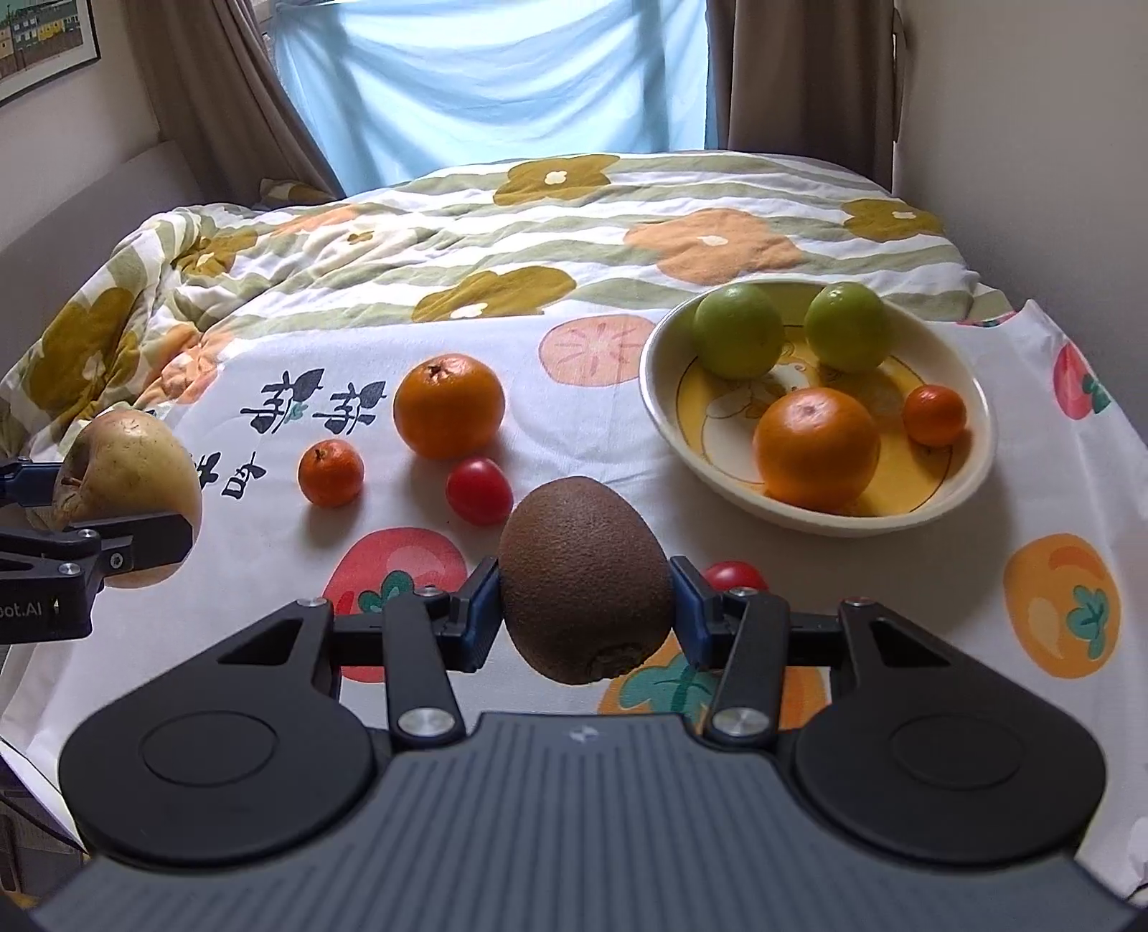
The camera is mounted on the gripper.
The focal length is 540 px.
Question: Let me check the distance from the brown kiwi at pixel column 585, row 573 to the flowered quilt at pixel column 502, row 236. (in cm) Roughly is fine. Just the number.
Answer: 92

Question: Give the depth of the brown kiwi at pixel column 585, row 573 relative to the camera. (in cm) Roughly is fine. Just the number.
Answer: 12

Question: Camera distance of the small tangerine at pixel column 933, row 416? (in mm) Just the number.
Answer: 233

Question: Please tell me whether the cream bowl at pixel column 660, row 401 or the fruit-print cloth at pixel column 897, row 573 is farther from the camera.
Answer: cream bowl

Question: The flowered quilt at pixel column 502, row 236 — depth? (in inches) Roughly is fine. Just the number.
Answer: 37

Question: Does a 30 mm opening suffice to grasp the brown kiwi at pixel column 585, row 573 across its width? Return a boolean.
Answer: False

